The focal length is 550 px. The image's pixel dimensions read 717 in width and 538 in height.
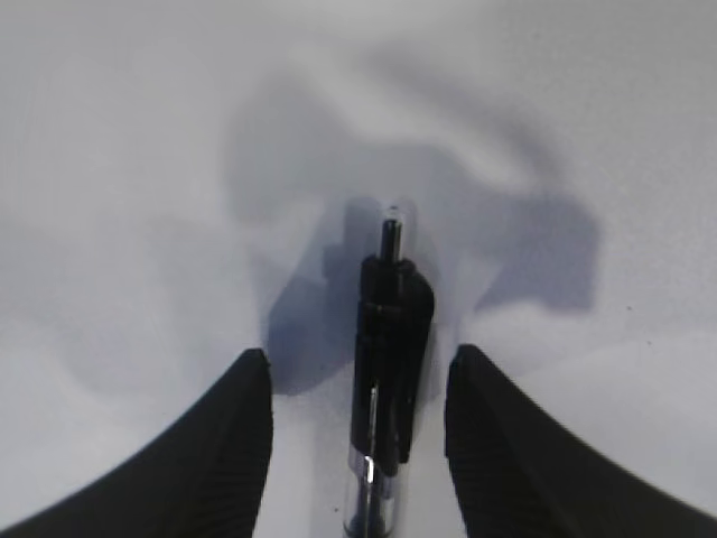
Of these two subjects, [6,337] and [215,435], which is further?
[6,337]

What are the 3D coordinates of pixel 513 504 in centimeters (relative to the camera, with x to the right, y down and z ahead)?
(2.1, 3.6, 7.7)

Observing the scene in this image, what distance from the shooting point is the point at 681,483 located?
13.3cm

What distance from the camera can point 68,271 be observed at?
12.1 centimetres

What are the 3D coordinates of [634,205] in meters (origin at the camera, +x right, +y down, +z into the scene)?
(0.056, -0.009, 0.114)

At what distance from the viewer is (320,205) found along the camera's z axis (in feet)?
0.379

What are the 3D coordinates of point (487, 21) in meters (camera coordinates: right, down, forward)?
(0.024, -0.043, 0.106)

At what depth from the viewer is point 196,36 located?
10.8 centimetres

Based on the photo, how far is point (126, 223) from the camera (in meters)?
0.118

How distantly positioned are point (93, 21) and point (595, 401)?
5.26 inches

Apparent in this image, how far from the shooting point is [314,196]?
0.378ft

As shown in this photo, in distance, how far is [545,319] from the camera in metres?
0.122

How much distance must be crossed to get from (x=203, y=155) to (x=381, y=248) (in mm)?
41

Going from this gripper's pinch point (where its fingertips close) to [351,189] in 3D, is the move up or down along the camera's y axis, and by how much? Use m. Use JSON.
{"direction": "up", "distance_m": 0.038}

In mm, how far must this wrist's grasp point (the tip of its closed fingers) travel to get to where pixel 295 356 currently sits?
15

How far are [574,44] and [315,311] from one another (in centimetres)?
7.6

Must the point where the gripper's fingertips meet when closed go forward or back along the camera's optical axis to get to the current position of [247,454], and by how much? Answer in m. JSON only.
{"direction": "back", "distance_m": 0.025}

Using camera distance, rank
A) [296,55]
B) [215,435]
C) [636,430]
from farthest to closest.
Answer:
[636,430], [296,55], [215,435]

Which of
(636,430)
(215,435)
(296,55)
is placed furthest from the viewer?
(636,430)

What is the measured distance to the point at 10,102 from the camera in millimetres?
112

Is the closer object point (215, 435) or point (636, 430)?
point (215, 435)

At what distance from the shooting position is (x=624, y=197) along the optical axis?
0.114 metres

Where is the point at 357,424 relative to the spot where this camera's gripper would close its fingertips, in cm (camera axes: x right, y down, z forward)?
(0.1, 1.3, 0.1)

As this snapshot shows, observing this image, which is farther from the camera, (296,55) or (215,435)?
(296,55)

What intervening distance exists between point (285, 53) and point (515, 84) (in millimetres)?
46

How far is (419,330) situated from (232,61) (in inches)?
2.63

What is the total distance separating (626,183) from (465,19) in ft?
0.152
